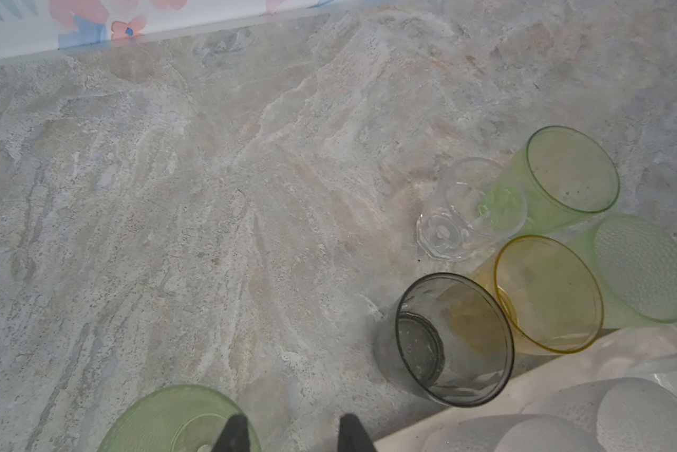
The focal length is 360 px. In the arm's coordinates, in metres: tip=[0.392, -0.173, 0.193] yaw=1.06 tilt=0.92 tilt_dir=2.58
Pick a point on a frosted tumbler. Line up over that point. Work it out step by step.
Frosted tumbler: at (645, 426)
Spot straight below the gripper: (275, 420)
Error right in the picture ≈ 0.209 m
Error up in the picture ≈ -0.003 m
Picture right, in the arm's axes = (cos(yaw), sin(yaw)) = (cos(1.06), sin(1.06)) = (0.489, 0.872)
Picture up, in the arm's axes = (-sin(yaw), cos(yaw)) = (-0.872, 0.489)
Move = error right × picture right + error up × picture up = 0.209 × (0.489, 0.872) + (-0.003) × (-0.872, 0.489) = (0.105, 0.181) m
Goal = tip + move = (0.392, -0.173) + (0.105, 0.181) = (0.497, 0.008) m
Distance to move = √(0.105² + 0.181²) = 0.209 m
Already lined up (within 0.02 m)? 0.209 ≥ 0.02, so no
